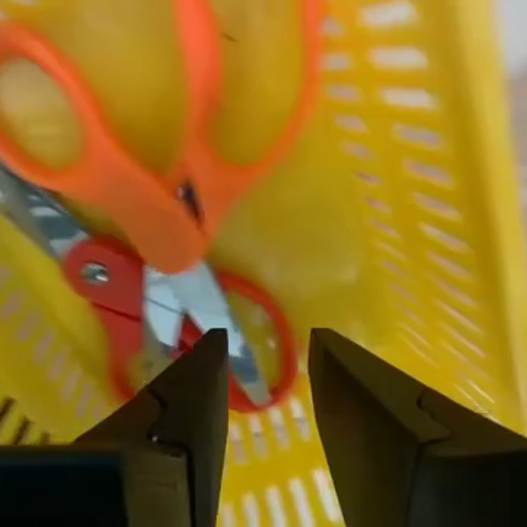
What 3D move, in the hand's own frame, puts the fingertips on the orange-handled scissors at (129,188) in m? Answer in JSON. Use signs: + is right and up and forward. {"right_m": -0.034, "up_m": 0.035, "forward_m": 0.017}
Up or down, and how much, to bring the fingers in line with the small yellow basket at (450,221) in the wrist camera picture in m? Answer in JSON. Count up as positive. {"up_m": 0.033}
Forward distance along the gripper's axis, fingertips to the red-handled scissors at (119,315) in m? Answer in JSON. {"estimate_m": 0.024}
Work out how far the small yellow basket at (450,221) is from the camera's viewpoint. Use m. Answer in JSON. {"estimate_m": 0.089}
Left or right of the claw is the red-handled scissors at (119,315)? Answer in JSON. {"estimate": "left"}
